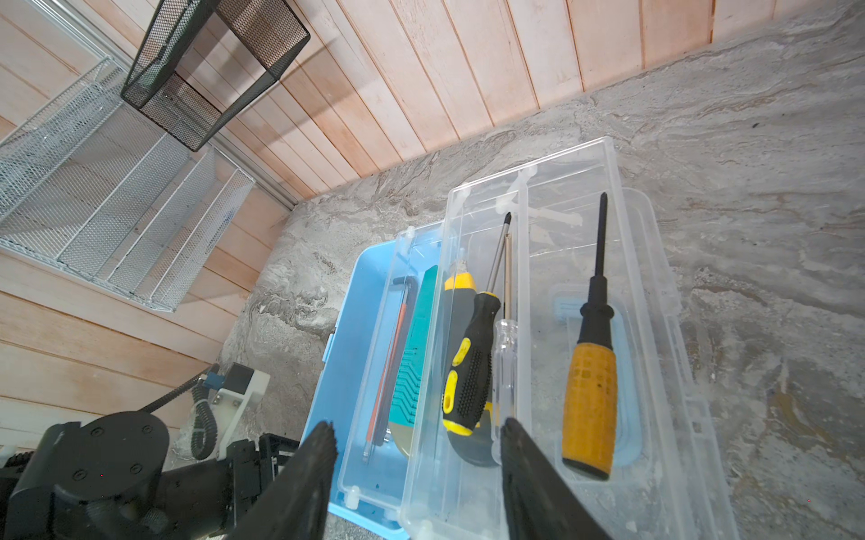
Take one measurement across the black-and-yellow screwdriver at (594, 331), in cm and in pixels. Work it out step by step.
True size ~ 15.6 cm
Endpoints: (586, 474), (602, 193)
Size in the image = sqrt((602 - 586)**2 + (474 - 193)**2) = 281 px
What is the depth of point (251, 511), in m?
0.06
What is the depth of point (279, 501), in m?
0.06
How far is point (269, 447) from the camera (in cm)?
29.5
